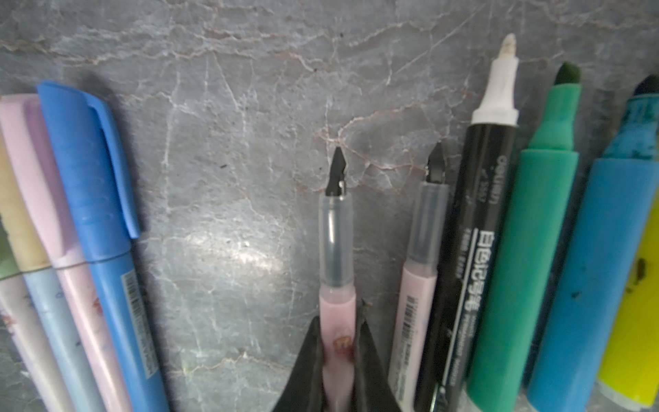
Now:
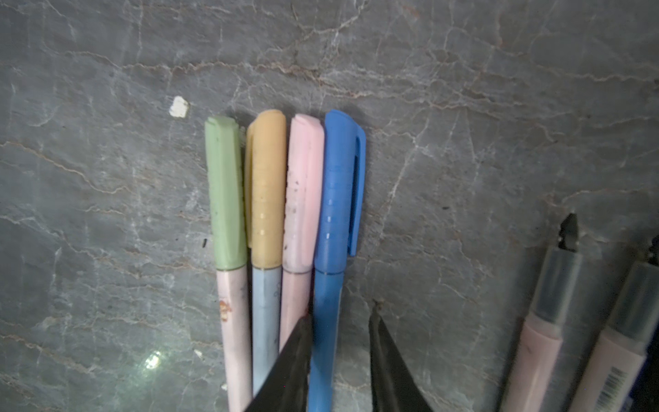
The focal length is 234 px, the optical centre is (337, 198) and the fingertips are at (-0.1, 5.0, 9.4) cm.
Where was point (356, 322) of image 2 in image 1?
[171, 306]
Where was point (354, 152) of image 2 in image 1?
[94, 125]
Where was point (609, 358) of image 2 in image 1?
[406, 288]
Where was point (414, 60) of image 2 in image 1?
[144, 9]
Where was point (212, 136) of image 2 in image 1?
out of view
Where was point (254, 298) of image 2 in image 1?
[36, 304]
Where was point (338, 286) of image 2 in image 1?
[118, 272]
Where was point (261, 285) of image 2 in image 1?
[36, 288]
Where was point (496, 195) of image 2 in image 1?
[270, 142]
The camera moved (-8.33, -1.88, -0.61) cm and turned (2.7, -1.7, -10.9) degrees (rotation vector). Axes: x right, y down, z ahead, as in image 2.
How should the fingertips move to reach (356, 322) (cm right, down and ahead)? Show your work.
Same point in image 1: (171, 306)
Lens distortion: small
With the camera's turn undone = (171, 306) rotated by (-2.7, 1.7, 10.9) degrees = (160, 284)
Parallax in x = 160 - 356 = -196 px
Pixels from centre = 160 - 337 = -177 px
Depth = (focal length × move right - pixels from centre × move ahead) / parallax = (234 × (-8.33) - (-177) × (-0.61)) / (-196) = (-1949.22 - 107.97) / (-196) = -2057.19 / (-196) = 10.5 cm
Right of the camera ≈ 0.8 cm
Down from the camera ≈ 5.3 cm
From the fingertips = (right, down, depth) - fingertips = (0.8, 5.3, 10.5) - (-0.1, 5.0, 9.4) = (0.9, 0.3, 1.1) cm
Between the fingers? maybe
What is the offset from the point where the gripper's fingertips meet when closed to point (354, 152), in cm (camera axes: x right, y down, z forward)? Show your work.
Same point in image 1: (94, 125)
Lens distortion: small
With the camera's turn undone = (94, 125) rotated by (-2.7, 1.7, 10.9) degrees = (128, 97)
Parallax in x = 128 - 354 = -226 px
Pixels from centre = 128 - 337 = -209 px
Depth = (focal length × move right - pixels from centre × move ahead) / parallax = (234 × (-8.33) - (-209) × (-0.61)) / (-226) = (-1949.22 - 127.49) / (-226) = -2076.71 / (-226) = 9.2 cm
Right of the camera = (x - centre x) × depth / focal length = (354 - 337) × 9.2 / 234 = 0.7 cm
Down from the camera = (y - centre y) × depth / focal length = (152 - 198) × 9.2 / 234 = -1.8 cm
From the fingertips = (right, down, depth) - fingertips = (0.7, -1.8, 9.2) - (-0.1, 5.0, 9.4) = (0.8, -6.8, -0.2) cm
Between the fingers? no
